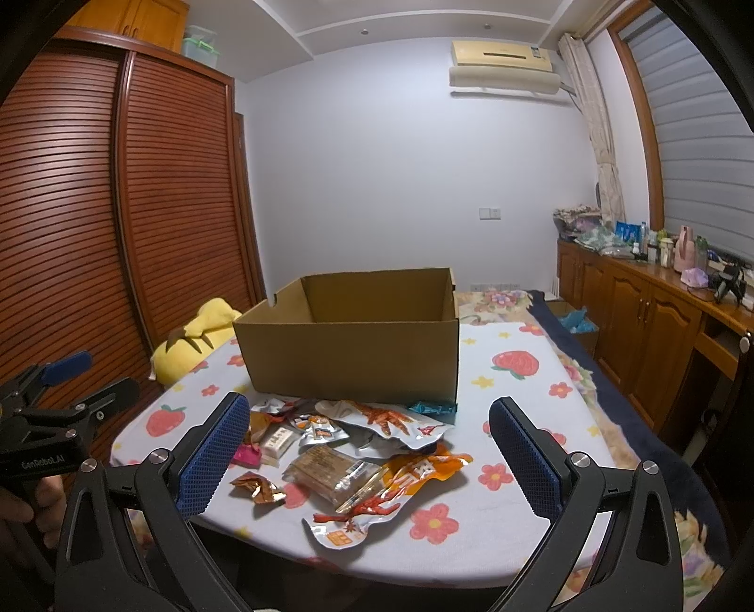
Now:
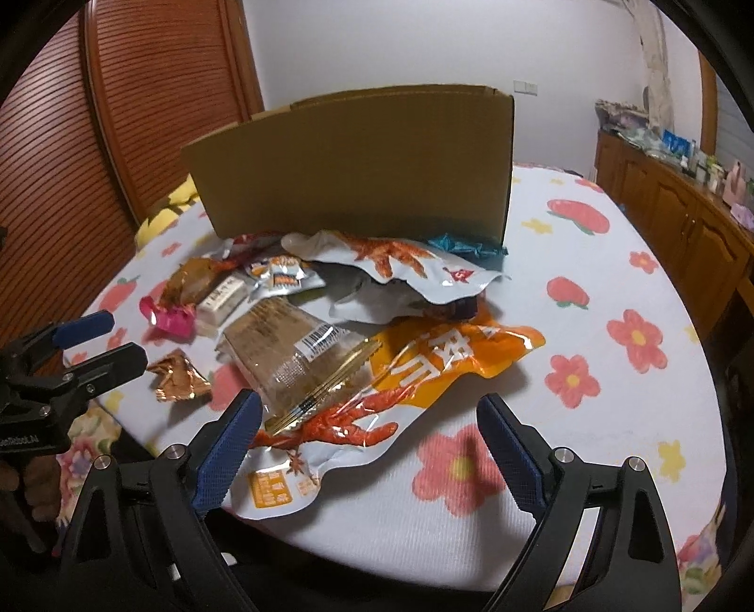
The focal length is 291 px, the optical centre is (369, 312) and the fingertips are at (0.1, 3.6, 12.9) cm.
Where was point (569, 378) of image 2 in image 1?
[493, 476]
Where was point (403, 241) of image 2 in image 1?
[394, 409]
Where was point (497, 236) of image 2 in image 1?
[452, 398]
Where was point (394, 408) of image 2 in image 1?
[397, 497]
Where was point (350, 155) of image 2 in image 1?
[359, 356]
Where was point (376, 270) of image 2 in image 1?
[382, 431]
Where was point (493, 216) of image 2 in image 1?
[449, 387]
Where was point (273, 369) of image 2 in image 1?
[336, 483]
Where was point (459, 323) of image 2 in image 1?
[427, 456]
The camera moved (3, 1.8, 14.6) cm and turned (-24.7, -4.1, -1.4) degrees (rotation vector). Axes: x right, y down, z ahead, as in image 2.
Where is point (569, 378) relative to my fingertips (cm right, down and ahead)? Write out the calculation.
In image 1: (493, 476)
Lens distortion: too large to triangulate
Estimated depth ≈ 13.0 cm
Right of the camera ≈ 11.1 cm
Down from the camera ≈ 3.7 cm
From the fingertips = (right, down, depth) - fingertips = (11.1, 3.7, 13.0) - (0.1, 3.6, 12.9) = (11.0, 0.1, 0.1) cm
Between the fingers? no
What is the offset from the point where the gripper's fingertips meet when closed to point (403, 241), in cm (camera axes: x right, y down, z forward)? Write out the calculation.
In image 1: (394, 409)
Lens distortion: too large to triangulate
Estimated depth ≈ 20.0 cm
Right of the camera = (x - centre x) * depth / focal length = (403 - 369) * 20.0 / 291 = 2.3 cm
Down from the camera = (y - centre y) * depth / focal length = (241 - 312) * 20.0 / 291 = -4.9 cm
From the fingertips = (right, down, depth) - fingertips = (2.3, -4.9, 20.0) - (0.1, 3.6, 12.9) = (2.2, -8.5, 7.1) cm
Between the fingers? no
